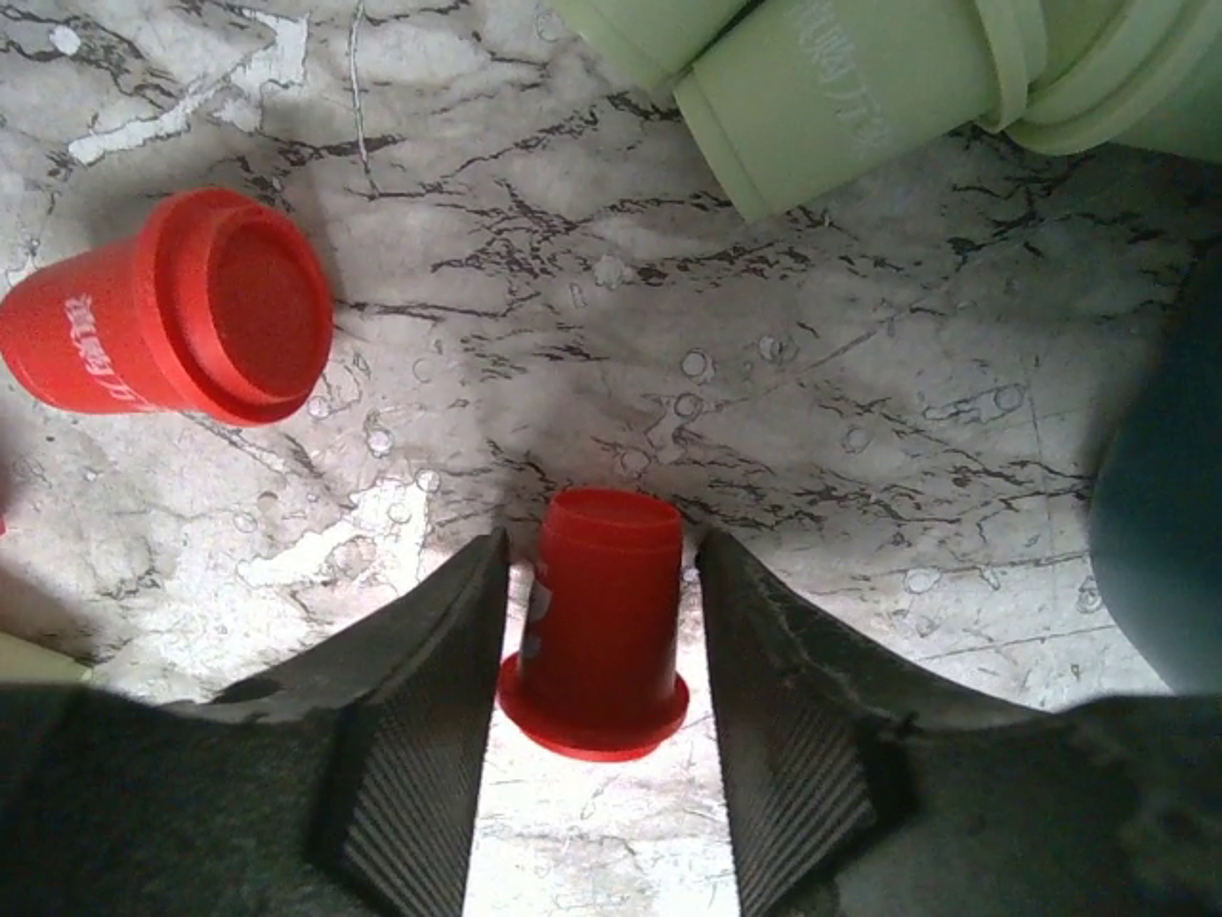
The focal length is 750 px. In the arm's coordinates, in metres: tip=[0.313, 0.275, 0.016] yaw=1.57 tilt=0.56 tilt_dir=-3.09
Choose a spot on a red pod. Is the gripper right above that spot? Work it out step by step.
Red pod: pixel (592, 686)
Where the gripper would land: (586, 553)
Error right in the image ≈ 0.003 m
Error up in the image ≈ -0.012 m
Image right, in the arm's axes = (cos(yaw), sin(yaw)) = (cos(1.57), sin(1.57)) = (0.001, 1.000)
Image up, in the arm's axes = (-sin(yaw), cos(yaw)) = (-1.000, 0.001)
Move = error right × image right + error up × image up = 0.003 × (0.001, 1.000) + (-0.012) × (-1.000, 0.001) = (0.012, 0.003) m
Target = tip + move = (0.313, 0.275) + (0.012, 0.003) = (0.325, 0.278) m
Distance to move = √(0.012² + 0.003²) = 0.012 m
Lined up (within 0.02 m)? 0.012 < 0.02, so yes
